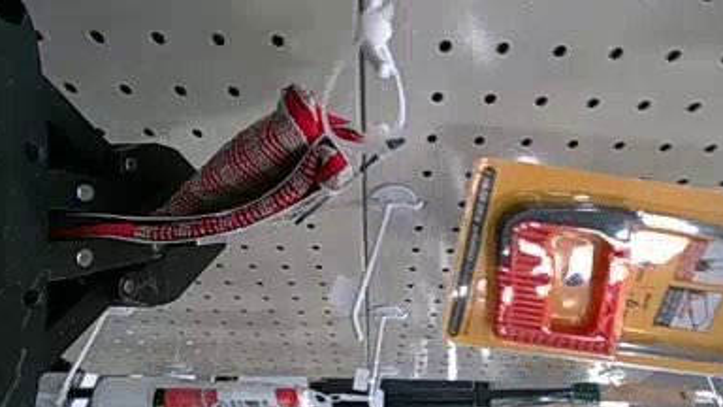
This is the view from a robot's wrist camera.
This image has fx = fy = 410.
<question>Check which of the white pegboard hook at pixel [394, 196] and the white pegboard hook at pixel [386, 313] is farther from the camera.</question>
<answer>the white pegboard hook at pixel [386, 313]</answer>
